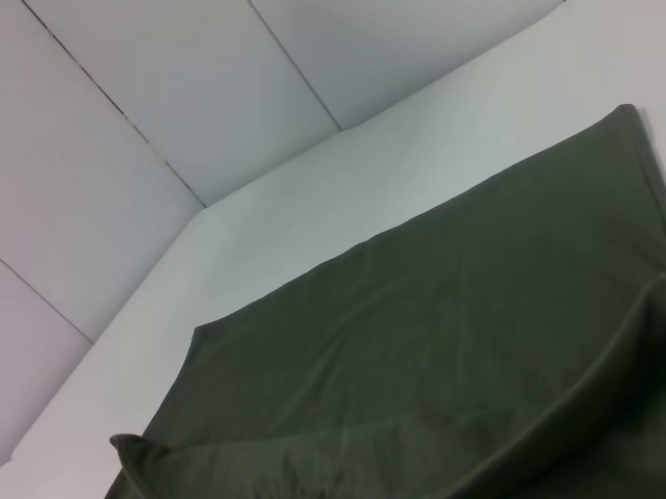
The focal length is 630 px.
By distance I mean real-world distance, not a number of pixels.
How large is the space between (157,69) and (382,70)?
16.28 inches

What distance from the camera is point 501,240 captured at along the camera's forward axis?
505 millimetres

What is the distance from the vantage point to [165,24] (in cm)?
105.2

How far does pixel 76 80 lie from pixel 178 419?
78.2cm

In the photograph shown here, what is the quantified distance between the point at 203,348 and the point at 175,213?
0.587 metres

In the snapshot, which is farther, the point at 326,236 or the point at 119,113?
the point at 119,113

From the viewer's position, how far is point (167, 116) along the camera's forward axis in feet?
3.873

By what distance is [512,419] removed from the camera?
35.4cm

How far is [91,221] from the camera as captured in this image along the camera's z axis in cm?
110.4

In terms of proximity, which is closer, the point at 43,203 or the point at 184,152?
the point at 43,203

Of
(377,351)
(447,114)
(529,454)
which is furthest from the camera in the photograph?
(447,114)

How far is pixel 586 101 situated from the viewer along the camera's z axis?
1.972 ft

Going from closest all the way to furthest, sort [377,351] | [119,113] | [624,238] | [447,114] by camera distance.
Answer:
[624,238] < [377,351] < [447,114] < [119,113]

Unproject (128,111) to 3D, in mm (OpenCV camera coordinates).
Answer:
(-397, -265, 1201)

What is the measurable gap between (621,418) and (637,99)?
13.21 inches

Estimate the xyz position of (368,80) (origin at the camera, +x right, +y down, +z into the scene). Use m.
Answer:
(0.047, -0.269, 0.992)

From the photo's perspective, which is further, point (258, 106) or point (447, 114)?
point (258, 106)

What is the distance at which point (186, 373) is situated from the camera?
0.695m

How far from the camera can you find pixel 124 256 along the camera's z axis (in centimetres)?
113.7

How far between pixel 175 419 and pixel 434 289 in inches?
11.75

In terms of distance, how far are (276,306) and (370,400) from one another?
255mm

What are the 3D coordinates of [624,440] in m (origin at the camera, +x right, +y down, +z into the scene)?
(0.138, 0.091, 0.306)

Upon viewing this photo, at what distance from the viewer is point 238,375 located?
0.613 metres
